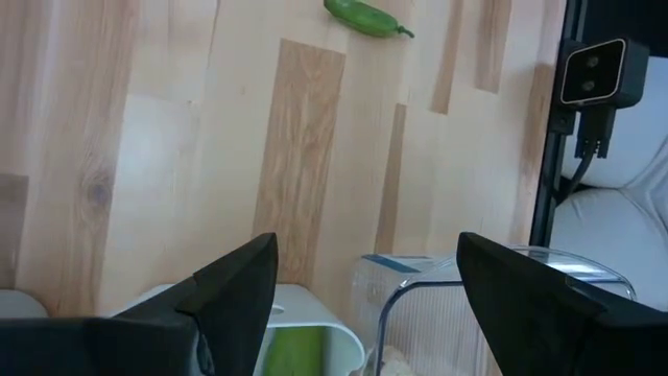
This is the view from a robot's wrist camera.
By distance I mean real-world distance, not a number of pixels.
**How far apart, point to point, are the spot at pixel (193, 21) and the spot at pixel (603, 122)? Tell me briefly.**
I'd say 11.9 in.

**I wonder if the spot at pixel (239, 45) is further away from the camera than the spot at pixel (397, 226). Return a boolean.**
False

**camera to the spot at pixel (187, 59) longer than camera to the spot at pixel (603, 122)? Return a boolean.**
False

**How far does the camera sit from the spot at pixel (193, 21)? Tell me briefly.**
About 8.4 in.

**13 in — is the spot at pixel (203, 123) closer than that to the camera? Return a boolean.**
True

